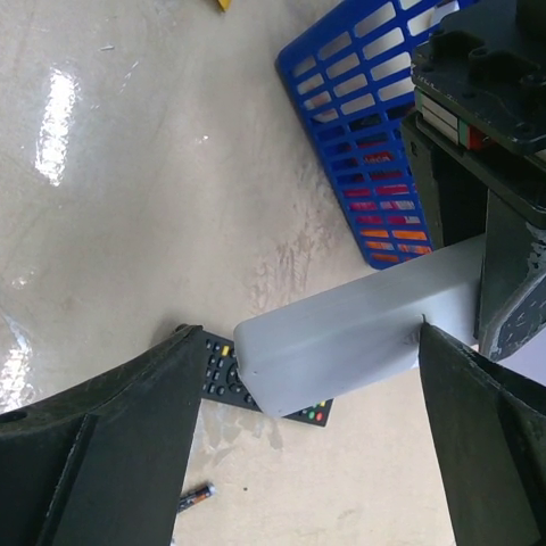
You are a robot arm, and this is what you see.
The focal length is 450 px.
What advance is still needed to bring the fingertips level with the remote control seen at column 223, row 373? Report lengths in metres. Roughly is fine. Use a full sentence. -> The forward offset of the remote control seen at column 223, row 373 from the gripper's fingertips along the approach axis is 0.08 m.
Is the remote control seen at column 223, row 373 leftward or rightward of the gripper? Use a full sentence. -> The remote control seen at column 223, row 373 is positioned to the gripper's left.
